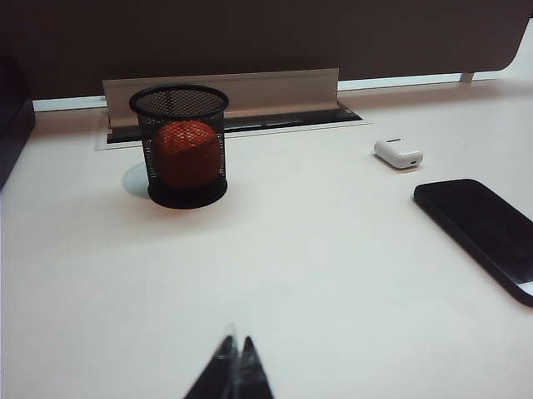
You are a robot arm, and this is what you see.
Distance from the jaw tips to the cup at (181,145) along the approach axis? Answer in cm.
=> It's 26.2 cm.
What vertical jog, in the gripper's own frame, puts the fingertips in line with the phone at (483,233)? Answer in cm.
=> Move the gripper 11.1 cm down.
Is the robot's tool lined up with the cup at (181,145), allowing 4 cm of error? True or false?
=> false
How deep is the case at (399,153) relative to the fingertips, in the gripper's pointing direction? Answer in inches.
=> That'd be 14.2 in.
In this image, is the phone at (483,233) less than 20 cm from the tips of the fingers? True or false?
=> false
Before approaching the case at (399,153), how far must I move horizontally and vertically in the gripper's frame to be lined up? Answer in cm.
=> It's 15.6 cm to the right and 9.0 cm down.
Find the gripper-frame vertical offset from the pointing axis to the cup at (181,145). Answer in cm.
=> The gripper's vertical error to the cup at (181,145), expressed in its own frame, is 4.5 cm down.
